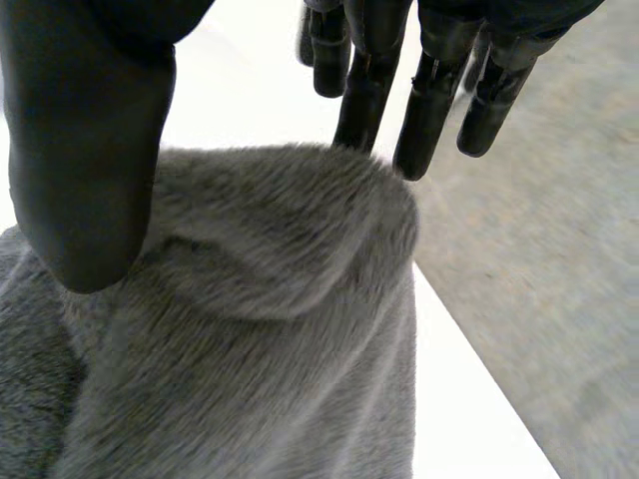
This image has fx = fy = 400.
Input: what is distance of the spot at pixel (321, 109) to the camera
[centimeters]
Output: It's about 78.0 centimeters away.
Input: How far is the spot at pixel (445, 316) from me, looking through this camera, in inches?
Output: Looks like 28.0 inches.
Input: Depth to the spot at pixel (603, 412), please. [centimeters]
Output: Roughly 54.9 centimeters.
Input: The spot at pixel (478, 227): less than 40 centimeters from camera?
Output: no
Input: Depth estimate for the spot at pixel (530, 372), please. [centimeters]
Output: Roughly 62.4 centimeters.
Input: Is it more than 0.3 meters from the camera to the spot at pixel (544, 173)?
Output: yes
